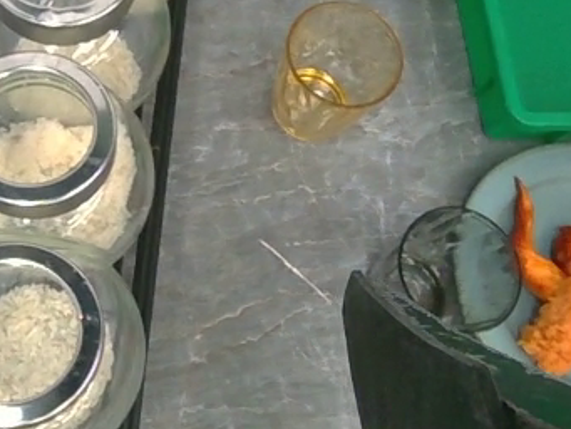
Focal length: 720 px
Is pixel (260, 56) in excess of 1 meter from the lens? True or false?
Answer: False.
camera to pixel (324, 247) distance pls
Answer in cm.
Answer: 56.1 centimeters.
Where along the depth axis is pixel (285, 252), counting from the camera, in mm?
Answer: 552 millimeters.
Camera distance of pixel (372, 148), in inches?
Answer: 23.5 inches.
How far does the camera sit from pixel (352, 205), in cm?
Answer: 57.7 centimeters.
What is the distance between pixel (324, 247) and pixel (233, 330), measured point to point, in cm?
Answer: 9.6 centimeters.
